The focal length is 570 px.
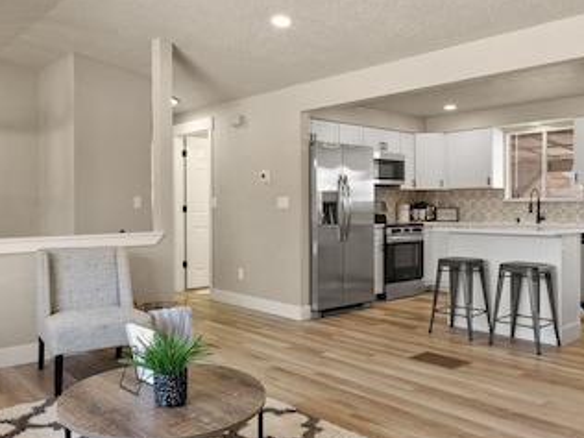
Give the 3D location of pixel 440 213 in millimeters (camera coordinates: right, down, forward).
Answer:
(1966, -81, 7778)

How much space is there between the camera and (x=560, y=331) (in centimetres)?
467

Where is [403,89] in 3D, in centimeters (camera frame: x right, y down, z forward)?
(88, -104, 462)

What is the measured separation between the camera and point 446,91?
5.92m

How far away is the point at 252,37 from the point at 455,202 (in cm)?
429

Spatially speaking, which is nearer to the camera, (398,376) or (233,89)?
(398,376)

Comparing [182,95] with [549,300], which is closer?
[549,300]

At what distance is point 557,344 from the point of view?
15.2 feet

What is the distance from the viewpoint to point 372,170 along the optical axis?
6.23m

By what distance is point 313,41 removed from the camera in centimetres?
442

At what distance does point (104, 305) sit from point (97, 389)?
5.49ft

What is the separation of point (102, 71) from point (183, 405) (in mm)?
4326

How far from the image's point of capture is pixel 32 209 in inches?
238

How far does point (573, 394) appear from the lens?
350 centimetres

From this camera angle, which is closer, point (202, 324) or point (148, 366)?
point (148, 366)

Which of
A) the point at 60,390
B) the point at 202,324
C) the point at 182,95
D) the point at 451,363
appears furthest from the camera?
the point at 182,95

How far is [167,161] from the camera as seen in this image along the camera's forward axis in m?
4.67

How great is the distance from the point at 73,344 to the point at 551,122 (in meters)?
5.79

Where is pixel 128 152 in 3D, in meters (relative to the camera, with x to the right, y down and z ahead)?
(-1.70, -0.69, 5.74)

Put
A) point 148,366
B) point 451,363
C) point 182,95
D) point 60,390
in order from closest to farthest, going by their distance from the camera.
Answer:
point 148,366 → point 60,390 → point 451,363 → point 182,95

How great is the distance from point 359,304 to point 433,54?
9.05ft

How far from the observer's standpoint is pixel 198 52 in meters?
4.89

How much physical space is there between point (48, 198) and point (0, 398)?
9.98 ft
